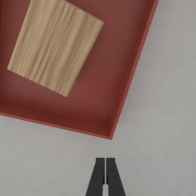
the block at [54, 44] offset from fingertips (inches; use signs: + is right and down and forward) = (-1.4, -3.4, 0.5)
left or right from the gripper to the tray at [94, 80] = left
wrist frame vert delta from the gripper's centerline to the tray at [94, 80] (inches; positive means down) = -1.9
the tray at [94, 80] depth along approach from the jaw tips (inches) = 1.9
